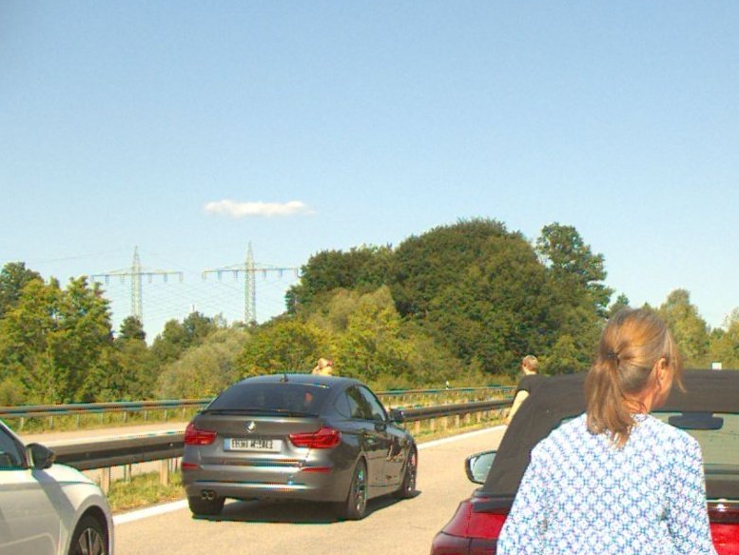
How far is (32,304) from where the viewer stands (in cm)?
7227

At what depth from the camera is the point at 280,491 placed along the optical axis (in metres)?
15.4

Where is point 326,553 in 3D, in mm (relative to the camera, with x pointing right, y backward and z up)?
(-364, -12987, -2226)

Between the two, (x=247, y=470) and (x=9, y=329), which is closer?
(x=247, y=470)

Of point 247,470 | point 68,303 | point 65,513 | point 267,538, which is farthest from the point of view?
point 68,303

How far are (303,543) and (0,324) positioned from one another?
62221mm

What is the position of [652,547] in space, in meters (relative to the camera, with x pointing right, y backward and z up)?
(0.66, -3.52, -0.60)

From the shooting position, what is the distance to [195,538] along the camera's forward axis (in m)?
14.1

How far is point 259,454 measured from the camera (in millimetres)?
15490

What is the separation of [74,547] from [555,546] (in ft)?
19.3

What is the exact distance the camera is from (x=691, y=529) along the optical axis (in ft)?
11.7

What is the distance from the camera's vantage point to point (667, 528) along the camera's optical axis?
3.57 metres

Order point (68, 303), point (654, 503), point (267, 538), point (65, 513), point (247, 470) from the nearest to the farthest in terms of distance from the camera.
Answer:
point (654, 503) → point (65, 513) → point (267, 538) → point (247, 470) → point (68, 303)

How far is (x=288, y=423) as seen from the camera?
1552 centimetres

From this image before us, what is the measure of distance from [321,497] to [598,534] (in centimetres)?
1213

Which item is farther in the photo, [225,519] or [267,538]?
[225,519]

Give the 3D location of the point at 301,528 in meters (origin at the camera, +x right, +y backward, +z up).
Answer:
(-0.68, -15.09, -2.35)

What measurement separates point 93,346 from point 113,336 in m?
1.07

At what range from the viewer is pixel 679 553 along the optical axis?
3.60 meters

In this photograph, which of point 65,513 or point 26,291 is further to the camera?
point 26,291

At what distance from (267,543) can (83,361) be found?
201 feet

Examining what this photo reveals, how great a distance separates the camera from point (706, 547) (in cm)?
359

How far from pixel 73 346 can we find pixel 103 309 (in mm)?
2118
